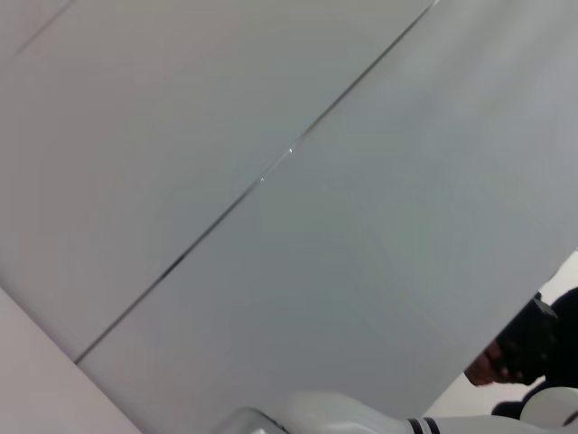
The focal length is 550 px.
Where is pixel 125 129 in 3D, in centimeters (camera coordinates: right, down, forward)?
(-22.1, -12.8, 77.6)

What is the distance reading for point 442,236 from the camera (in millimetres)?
758

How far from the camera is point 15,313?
0.727m

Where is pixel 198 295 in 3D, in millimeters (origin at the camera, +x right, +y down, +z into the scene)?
(-116, 102, 751)

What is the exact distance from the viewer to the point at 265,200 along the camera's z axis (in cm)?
76.0

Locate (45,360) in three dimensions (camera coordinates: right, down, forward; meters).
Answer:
(-0.293, 0.172, 0.686)

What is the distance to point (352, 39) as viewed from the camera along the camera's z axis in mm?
782

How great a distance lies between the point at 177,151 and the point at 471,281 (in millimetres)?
444

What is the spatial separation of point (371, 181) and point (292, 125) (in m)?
0.136

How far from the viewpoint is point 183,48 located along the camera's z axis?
0.787m

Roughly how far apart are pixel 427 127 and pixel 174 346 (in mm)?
459

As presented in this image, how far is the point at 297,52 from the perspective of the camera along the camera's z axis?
78.1cm

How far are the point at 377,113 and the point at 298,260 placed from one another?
234 mm

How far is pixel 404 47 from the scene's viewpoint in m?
0.780

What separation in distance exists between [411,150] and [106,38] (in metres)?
0.462

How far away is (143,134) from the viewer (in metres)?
0.774

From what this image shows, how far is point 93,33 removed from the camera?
2.610ft

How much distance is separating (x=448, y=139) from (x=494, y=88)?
9.8cm
